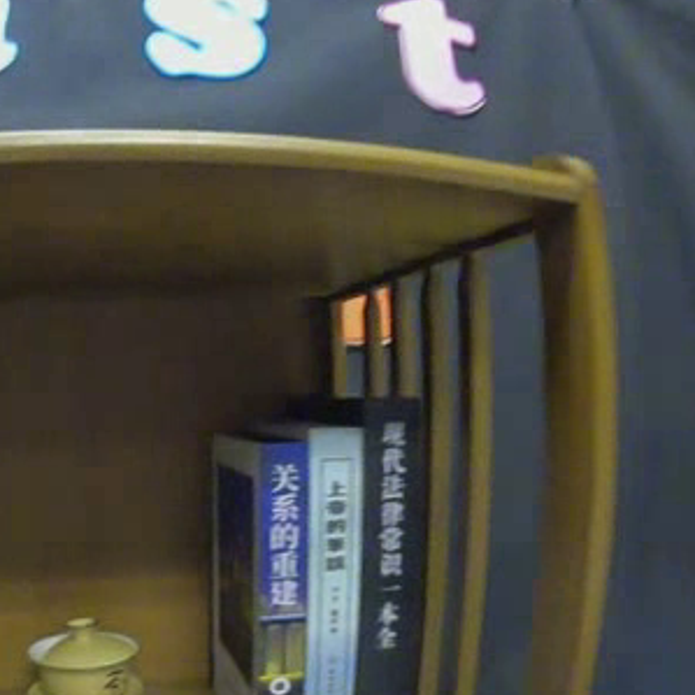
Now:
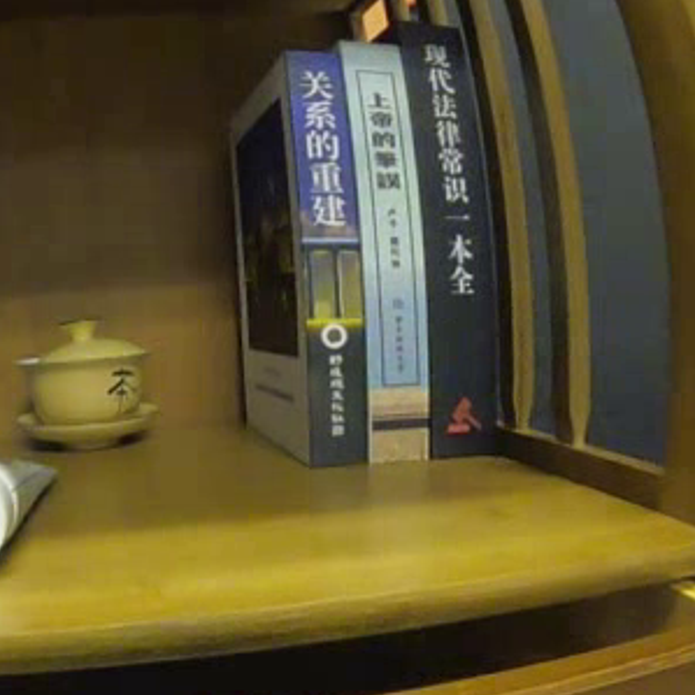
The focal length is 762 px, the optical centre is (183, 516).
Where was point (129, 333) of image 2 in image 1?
[121, 618]
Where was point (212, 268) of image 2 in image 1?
[192, 557]
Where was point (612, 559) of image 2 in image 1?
out of view
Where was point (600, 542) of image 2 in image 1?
out of view
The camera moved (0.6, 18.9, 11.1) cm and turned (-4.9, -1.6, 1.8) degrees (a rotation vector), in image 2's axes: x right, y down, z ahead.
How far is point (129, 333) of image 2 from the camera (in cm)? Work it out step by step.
In image 1: (121, 618)
Lens distortion: too large to triangulate
Estimated depth ≈ 55.2 cm
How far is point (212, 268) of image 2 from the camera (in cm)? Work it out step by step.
In image 1: (192, 557)
Lens distortion: too large to triangulate
Estimated depth ≈ 54.3 cm
